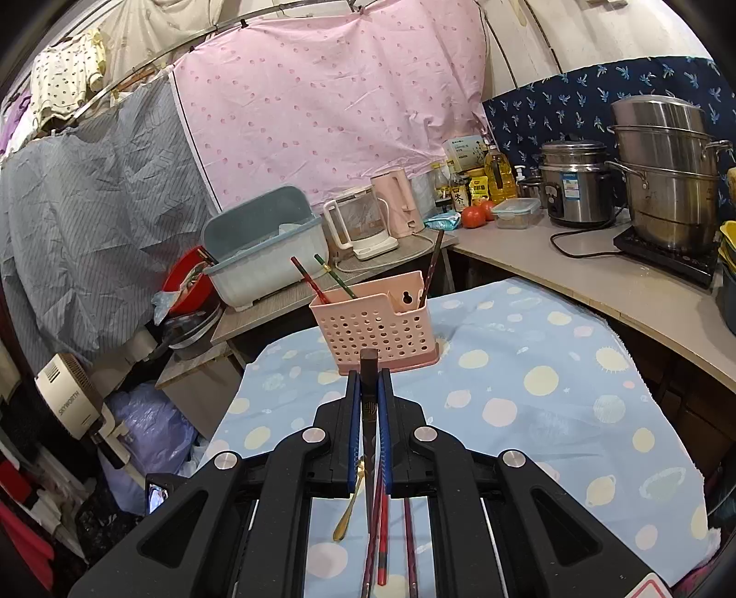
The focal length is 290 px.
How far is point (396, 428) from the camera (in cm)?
7.7
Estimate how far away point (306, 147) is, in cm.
95.5
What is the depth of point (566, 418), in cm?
27.6
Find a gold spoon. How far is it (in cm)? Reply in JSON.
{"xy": [341, 530], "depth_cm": 24.7}
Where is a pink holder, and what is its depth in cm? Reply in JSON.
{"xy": [374, 320], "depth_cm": 44.8}
